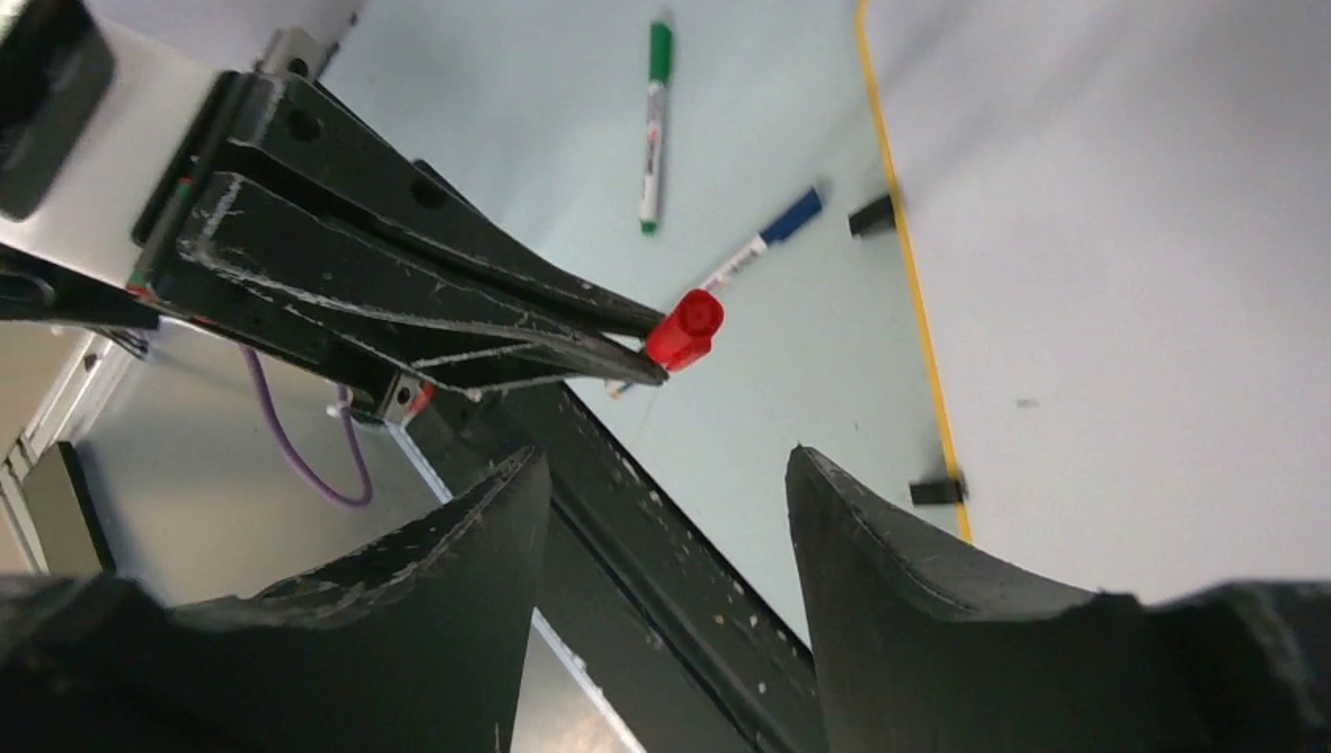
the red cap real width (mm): 14
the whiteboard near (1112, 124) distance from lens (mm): 250
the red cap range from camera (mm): 175
